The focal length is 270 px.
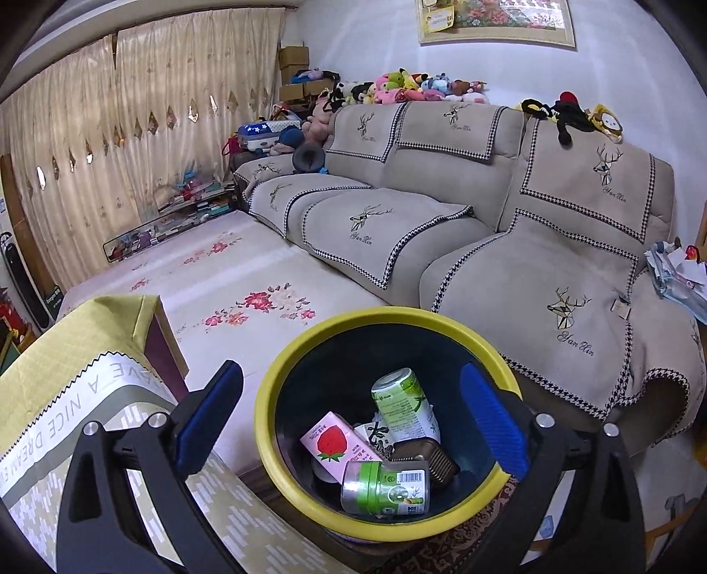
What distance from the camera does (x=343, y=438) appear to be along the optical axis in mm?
240

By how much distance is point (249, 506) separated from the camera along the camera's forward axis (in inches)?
4.96

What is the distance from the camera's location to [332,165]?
1.785 metres

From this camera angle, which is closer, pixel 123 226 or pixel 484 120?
pixel 484 120

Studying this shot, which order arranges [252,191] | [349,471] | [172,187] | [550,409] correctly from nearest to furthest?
[349,471] → [550,409] → [252,191] → [172,187]

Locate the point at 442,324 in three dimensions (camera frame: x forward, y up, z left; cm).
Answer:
(27.4, -3.7, -9.6)

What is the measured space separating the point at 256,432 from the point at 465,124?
1.388 meters

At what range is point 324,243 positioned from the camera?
114.4 centimetres

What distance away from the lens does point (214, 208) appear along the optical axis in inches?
79.33

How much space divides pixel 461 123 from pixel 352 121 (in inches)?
32.46

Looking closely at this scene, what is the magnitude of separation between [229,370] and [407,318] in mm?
220

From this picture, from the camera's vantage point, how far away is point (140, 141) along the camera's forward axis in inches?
62.84

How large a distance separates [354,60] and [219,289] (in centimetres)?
197.6

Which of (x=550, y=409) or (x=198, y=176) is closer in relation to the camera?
(x=550, y=409)

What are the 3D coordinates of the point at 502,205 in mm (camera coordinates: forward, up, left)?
(1021, 364, -661)

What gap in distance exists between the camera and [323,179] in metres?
1.570

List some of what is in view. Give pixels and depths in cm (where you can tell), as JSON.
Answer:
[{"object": "beige sofa", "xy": [486, 239], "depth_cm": 88.8}, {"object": "pink strawberry carton", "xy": [334, 448], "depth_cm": 23.6}, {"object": "green can", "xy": [385, 488], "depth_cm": 16.7}, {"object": "yellow-rimmed trash bin", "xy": [283, 375], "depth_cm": 23.7}, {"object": "dark brown box", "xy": [424, 457]}]

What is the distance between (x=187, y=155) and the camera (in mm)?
1959
